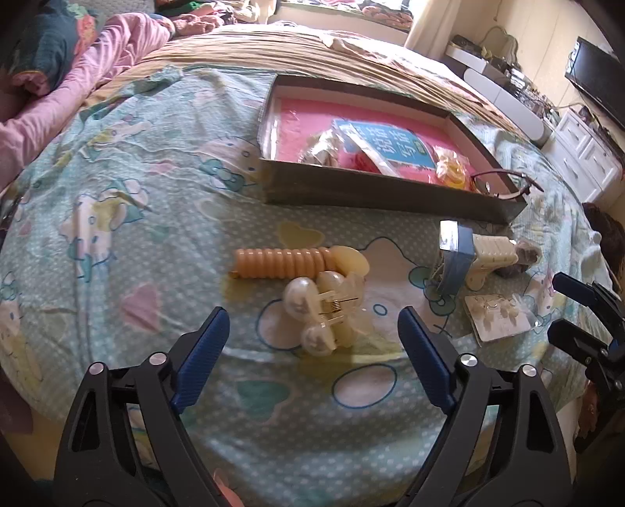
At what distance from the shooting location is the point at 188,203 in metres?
0.164

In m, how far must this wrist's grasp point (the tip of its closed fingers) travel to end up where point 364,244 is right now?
0.066

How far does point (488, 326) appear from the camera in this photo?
12.9cm

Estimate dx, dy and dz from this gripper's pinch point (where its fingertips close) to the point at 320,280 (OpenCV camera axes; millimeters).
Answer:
(5, -18, 0)

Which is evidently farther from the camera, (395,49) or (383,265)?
(395,49)

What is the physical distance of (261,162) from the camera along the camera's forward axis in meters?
0.149

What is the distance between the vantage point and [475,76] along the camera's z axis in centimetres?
136.3

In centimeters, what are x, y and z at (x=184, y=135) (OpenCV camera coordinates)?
(-14.4, -12.8, 22.3)

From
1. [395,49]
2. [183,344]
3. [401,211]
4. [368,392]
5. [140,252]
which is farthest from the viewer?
[395,49]

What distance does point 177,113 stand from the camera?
254mm

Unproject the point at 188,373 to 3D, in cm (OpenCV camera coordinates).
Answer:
(-4.3, 4.3, 6.7)

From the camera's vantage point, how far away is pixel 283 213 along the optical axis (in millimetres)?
175

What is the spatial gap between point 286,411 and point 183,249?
116mm

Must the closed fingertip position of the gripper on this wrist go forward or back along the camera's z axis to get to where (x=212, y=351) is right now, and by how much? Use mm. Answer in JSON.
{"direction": "back", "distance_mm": 43}

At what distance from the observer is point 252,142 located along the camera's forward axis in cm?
21.9

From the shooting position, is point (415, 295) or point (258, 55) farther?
point (258, 55)

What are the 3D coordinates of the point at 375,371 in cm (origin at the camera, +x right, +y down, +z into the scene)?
(3.6, 6.9, 11.9)

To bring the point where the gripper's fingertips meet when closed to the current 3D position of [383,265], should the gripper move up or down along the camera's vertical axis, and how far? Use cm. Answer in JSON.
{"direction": "up", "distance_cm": 2.3}

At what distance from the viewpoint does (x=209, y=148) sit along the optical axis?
206 millimetres

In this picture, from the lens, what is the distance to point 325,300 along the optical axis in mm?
116

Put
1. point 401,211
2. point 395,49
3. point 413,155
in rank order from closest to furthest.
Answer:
point 401,211, point 413,155, point 395,49

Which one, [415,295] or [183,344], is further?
[415,295]

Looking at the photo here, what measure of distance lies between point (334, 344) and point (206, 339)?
5.8 cm

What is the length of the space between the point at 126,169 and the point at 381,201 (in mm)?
246

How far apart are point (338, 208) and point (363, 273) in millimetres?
71

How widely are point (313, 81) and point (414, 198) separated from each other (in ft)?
0.774

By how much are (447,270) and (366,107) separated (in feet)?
0.958
